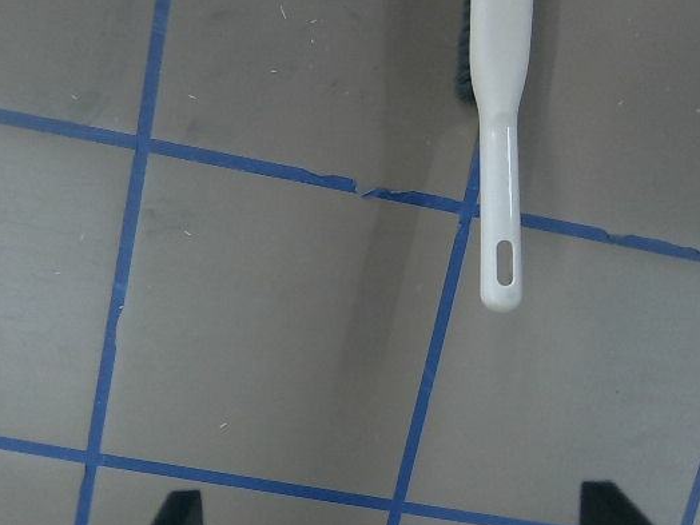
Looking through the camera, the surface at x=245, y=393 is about 0.464 m away.
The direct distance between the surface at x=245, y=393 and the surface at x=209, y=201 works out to 0.146 m.
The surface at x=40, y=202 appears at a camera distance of 0.434 m.
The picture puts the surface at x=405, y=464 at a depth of 0.481 m.
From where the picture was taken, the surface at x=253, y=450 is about 0.471 m away.
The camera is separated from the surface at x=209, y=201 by 0.442 m.
